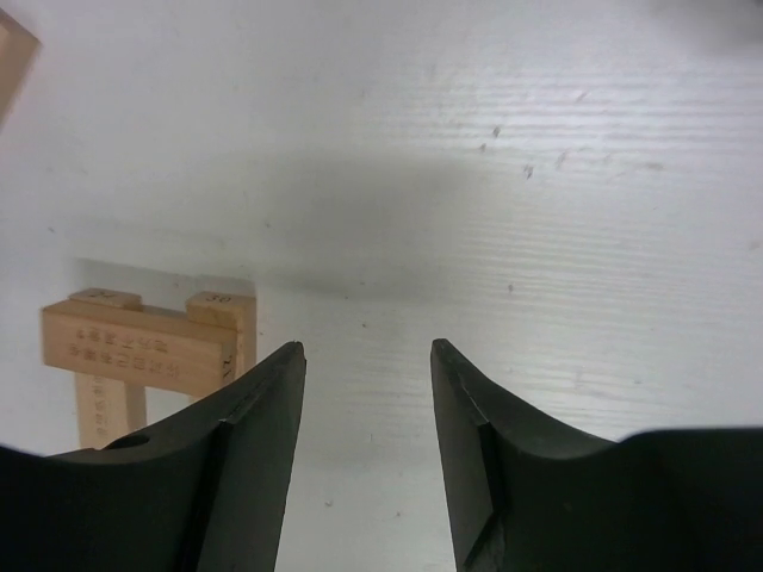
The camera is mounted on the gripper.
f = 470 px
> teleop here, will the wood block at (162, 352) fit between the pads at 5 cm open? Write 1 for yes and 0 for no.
1
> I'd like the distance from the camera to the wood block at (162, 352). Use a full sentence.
The wood block at (162, 352) lies at roughly 17.7 cm from the camera.
